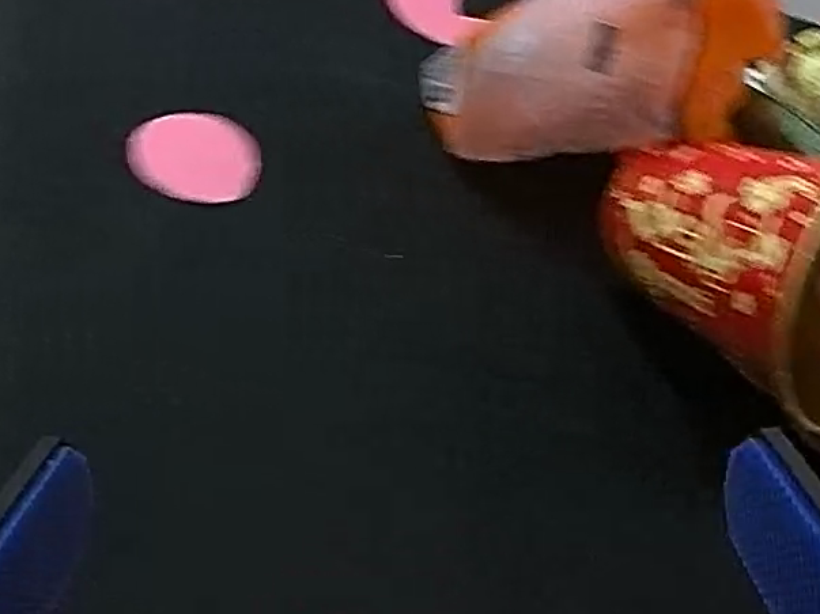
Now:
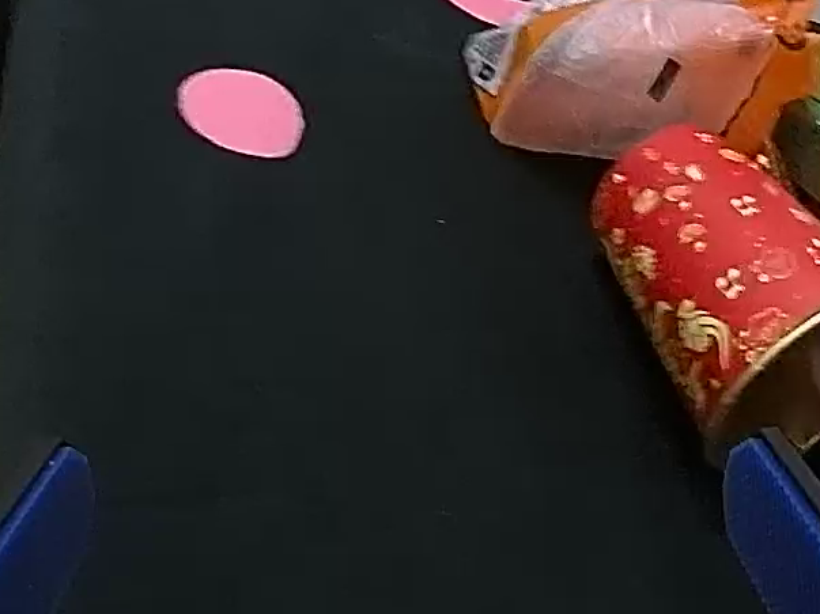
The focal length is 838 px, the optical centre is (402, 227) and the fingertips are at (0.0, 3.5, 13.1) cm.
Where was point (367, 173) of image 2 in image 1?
[321, 211]
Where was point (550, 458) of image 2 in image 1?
[505, 493]
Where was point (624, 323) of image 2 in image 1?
[587, 350]
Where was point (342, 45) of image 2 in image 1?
[299, 80]
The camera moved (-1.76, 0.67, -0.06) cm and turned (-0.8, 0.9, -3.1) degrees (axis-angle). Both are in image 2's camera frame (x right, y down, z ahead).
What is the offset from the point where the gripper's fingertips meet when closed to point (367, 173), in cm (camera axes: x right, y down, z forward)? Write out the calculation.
In image 1: (321, 211)
Lens distortion: small
With the camera's turn undone = (321, 211) rotated by (0.8, -0.9, 3.1) degrees = (309, 195)
Disparity in x = 309 - 367 = -58 px
Pixels from centre = 309 - 402 = -93 px
Depth = (focal length · move right - pixels from centre · move ahead) / disparity = (838 · (-1.76) - (-93) · (-0.06)) / (-58) = (-1474.88 - 5.58) / (-58) = -1480.46 / (-58) = 25.5 cm
Right of the camera = (x - centre x) · depth / focal length = (367 - 402) · 25.5 / 838 = -1.1 cm
Down from the camera = (y - centre y) · depth / focal length = (173 - 227) · 25.5 / 838 = -1.6 cm
Offset = (right, down, depth) - fingertips = (-1.1, -1.6, 25.5) - (0.0, 3.5, 13.1) = (-1.1, -5.1, 12.4) cm
Between the fingers? no
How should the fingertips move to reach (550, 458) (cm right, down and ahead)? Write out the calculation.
In image 1: (505, 493)
Lens distortion: small
With the camera's turn undone = (505, 493) rotated by (0.8, -0.9, 3.1) degrees = (477, 485)
Disparity in x = 477 - 550 = -73 px
Pixels from centre = 477 - 402 = 75 px
Depth = (focal length · move right - pixels from centre · move ahead) / disparity = (838 · (-1.76) - 75 · (-0.06)) / (-73) = (-1474.88 - (-4.5)) / (-73) = -1470.38 / (-73) = 20.1 cm
Right of the camera ≈ 3.7 cm
Down from the camera ≈ 5.8 cm
Offset = (right, down, depth) - fingertips = (3.7, 5.8, 20.1) - (0.0, 3.5, 13.1) = (3.7, 2.3, 7.0) cm
Between the fingers? no
